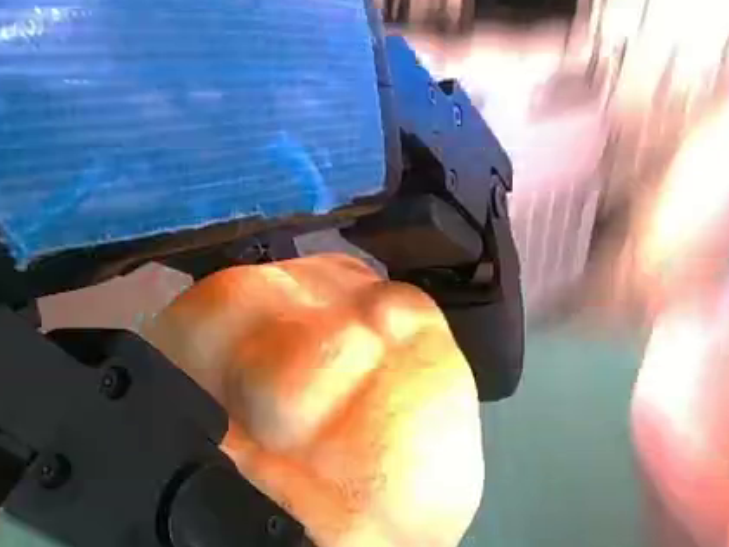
Question: How far does the camera sit from point [636, 371] (millimetres)? Answer in a sentence.
Answer: That's 413mm.

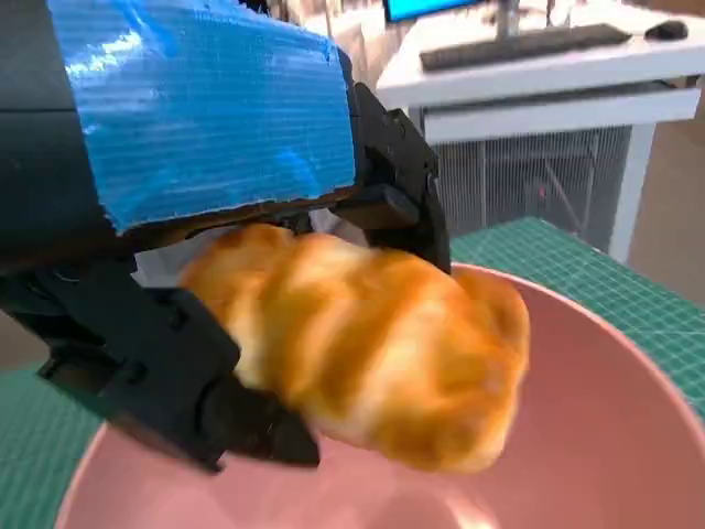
Question: How far does the camera sit from the bowl seen at [595, 441] (millimetres)? Answer in a sentence.
Answer: That's 165mm.

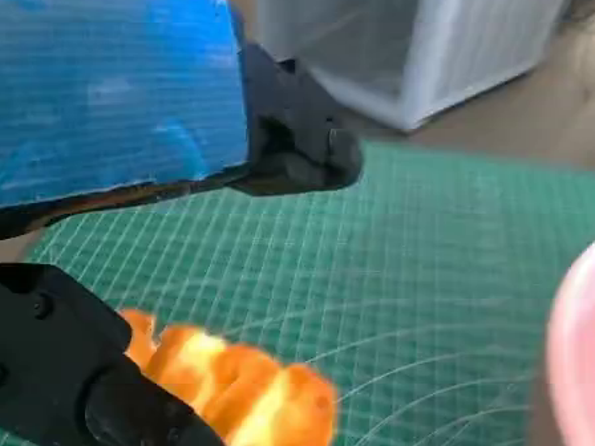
Question: How far does the camera sit from point [60, 230] (millimetres)? Answer in a sentence.
Answer: That's 307mm.

